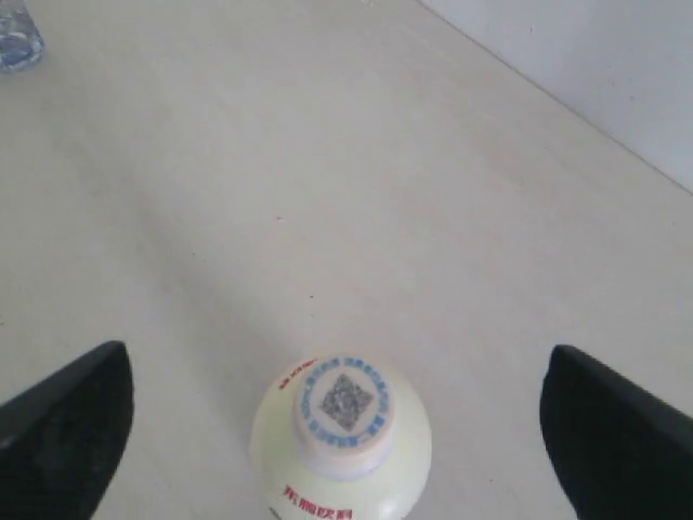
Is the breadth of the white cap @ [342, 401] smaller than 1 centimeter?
no
